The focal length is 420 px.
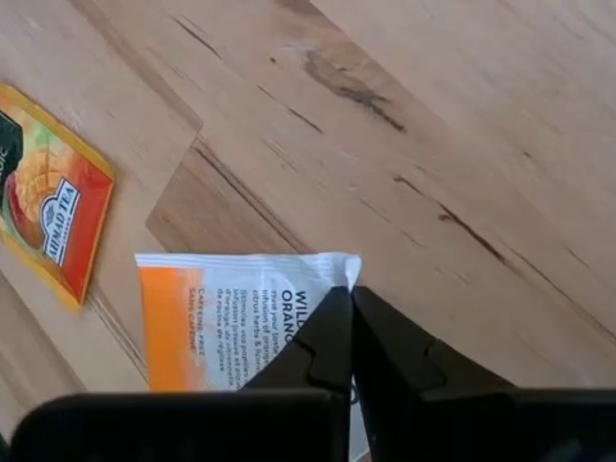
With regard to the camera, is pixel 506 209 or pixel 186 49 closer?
pixel 506 209

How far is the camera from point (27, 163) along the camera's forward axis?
148 millimetres

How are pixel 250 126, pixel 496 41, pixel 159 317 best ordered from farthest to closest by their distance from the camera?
pixel 159 317, pixel 250 126, pixel 496 41

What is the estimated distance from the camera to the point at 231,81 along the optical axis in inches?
4.17

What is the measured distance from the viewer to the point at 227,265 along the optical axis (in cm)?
11.9

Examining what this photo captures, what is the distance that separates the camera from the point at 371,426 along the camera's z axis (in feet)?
0.271

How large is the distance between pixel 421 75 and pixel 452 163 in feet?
0.065

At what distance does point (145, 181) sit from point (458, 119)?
0.091 meters

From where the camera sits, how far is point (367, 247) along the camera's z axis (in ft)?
0.334

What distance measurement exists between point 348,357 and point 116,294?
0.109m

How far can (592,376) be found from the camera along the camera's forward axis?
87 mm

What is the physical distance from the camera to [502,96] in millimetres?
81

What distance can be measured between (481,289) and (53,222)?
0.470ft

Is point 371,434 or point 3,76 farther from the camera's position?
point 3,76

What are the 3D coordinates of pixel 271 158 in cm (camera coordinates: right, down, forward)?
(-0.9, -1.8, 10.7)

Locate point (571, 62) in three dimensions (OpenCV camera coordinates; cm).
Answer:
(4.9, -3.1, 7.5)

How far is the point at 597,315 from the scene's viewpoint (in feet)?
0.274

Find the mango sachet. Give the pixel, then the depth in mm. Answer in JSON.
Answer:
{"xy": [40, 190], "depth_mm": 148}
